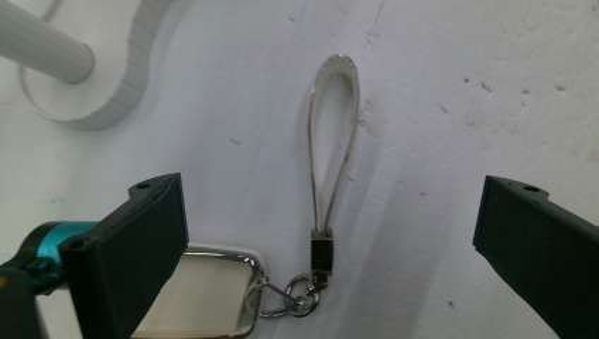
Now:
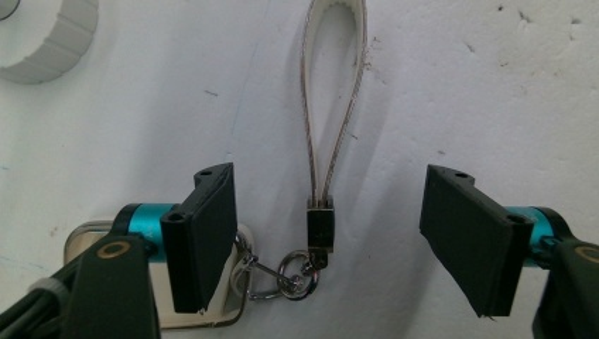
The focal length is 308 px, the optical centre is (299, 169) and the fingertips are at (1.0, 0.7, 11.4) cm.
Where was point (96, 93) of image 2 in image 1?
[141, 139]
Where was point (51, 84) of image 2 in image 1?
[106, 130]
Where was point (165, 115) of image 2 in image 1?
[196, 158]
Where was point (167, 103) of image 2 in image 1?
[198, 149]
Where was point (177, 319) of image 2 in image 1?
[190, 333]
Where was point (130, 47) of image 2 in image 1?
[171, 103]
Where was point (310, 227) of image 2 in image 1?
[313, 254]
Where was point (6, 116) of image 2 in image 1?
[67, 156]
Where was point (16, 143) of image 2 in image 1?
[72, 178]
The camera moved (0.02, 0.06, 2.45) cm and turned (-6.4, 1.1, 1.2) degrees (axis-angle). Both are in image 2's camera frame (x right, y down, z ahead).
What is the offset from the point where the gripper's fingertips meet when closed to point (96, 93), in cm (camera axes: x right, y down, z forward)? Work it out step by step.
Match in image 1: (141, 139)
Lens distortion: small
Without the rotation = (141, 139) rotated by (6.4, -1.1, -1.2) degrees = (130, 107)
Disparity in x = 130 - 96 = 34 px
Pixels from centre = 130 - 299 = -169 px
Depth = (focal length × move right - pixels from centre × move ahead) / disparity = (308 × 0.02 - (-169) × 2.45) / 34 = (6.16 - (-414.05)) / 34 = 420.21 / 34 = 12.4 cm
Right of the camera = (x - centre x) × depth / focal length = (96 - 299) × 12.4 / 308 = -8.2 cm
Down from the camera = (y - centre y) × depth / focal length = (93 - 169) × 12.4 / 308 = -3.1 cm
Offset = (right, down, depth) - fingertips = (-8.2, -3.1, 12.4) - (1.0, 0.7, 11.4) = (-9.2, -3.8, 1.0) cm
Would closing now pinch that exact spot? no
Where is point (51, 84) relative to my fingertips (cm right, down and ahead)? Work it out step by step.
Match in image 1: (106, 130)
Lens distortion: small
Without the rotation = (106, 130) rotated by (6.4, -1.1, -1.2) degrees = (92, 98)
Disparity in x = 92 - 51 = 41 px
Pixels from centre = 92 - 299 = -207 px
Depth = (focal length × move right - pixels from centre × move ahead) / disparity = (308 × 0.02 - (-207) × 2.45) / 41 = (6.16 - (-507.15)) / 41 = 513.31 / 41 = 12.5 cm
Right of the camera = (x - centre x) × depth / focal length = (51 - 299) × 12.5 / 308 = -10.1 cm
Down from the camera = (y - centre y) × depth / focal length = (84 - 169) × 12.5 / 308 = -3.4 cm
Offset = (right, down, depth) - fingertips = (-10.1, -3.4, 12.5) - (1.0, 0.7, 11.4) = (-11.1, -4.1, 1.1) cm
Would closing now pinch that exact spot? no
